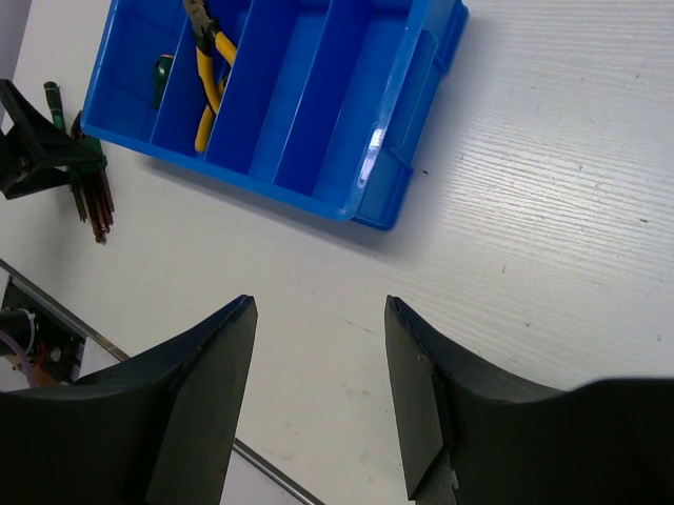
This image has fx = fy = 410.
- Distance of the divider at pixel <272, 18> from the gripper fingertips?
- 332mm
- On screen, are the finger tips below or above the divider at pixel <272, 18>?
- below
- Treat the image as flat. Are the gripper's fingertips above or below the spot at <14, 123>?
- below
